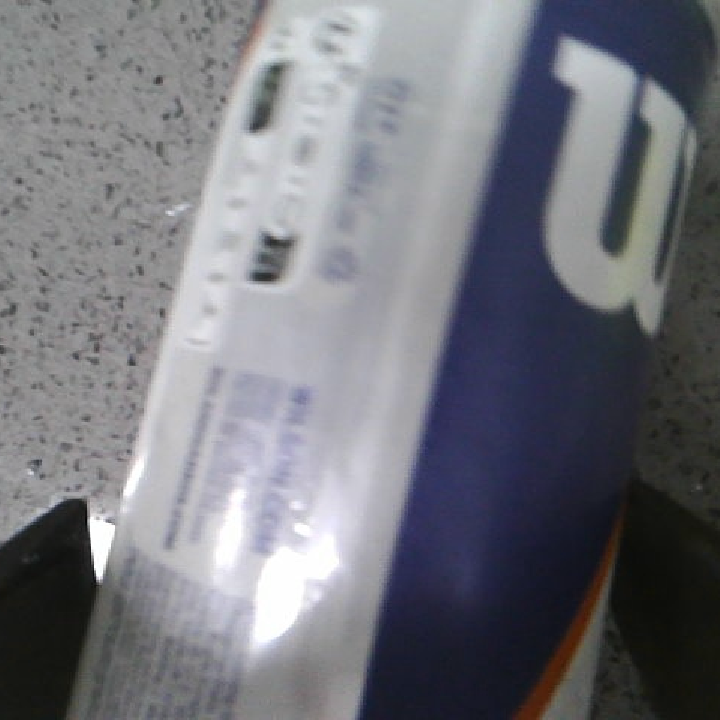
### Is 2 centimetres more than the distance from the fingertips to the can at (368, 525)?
no

